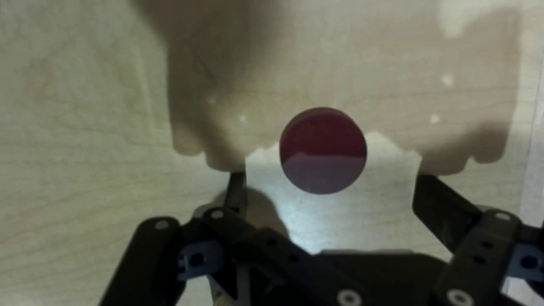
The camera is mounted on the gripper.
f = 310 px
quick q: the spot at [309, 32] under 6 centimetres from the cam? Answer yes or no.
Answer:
no
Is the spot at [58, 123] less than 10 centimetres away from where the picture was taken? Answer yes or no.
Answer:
no
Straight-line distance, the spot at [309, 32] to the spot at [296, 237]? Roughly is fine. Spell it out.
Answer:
ten centimetres
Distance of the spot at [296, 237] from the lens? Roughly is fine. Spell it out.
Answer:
seventeen centimetres
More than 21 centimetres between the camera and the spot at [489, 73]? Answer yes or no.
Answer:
no
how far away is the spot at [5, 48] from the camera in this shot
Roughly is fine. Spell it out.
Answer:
fourteen centimetres
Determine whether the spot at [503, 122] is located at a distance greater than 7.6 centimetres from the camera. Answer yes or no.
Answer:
yes
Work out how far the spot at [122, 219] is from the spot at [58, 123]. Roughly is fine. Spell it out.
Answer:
six centimetres
